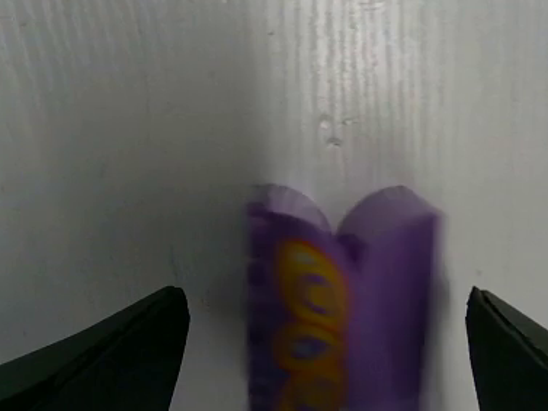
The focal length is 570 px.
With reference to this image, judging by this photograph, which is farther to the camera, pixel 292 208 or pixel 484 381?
pixel 292 208

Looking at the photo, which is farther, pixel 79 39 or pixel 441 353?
pixel 441 353

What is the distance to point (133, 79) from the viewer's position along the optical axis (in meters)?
0.14

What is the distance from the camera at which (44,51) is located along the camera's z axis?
0.469ft

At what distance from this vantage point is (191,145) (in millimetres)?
149

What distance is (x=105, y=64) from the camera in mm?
144

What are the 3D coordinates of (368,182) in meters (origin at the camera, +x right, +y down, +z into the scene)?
(0.026, -0.006, 0.152)

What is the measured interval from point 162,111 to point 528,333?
0.327 feet

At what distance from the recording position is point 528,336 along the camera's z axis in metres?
0.10

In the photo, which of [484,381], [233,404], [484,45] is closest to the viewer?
[484,381]

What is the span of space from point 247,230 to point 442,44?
0.230ft

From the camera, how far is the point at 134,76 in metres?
0.14

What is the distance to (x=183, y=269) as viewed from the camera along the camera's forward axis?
0.512 ft

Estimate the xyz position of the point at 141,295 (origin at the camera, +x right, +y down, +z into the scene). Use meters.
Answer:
(-0.035, 0.024, 0.157)

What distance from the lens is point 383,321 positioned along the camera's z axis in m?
0.13

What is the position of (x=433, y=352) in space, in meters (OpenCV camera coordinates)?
(0.048, 0.044, 0.164)

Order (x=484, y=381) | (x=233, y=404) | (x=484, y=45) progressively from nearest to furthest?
(x=484, y=381), (x=484, y=45), (x=233, y=404)

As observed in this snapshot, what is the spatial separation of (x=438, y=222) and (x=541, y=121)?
0.04 m

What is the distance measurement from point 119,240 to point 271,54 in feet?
0.20

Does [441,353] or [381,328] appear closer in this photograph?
[381,328]

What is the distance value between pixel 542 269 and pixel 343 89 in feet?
0.26

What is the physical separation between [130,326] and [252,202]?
0.05 m

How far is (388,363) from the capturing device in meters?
0.14
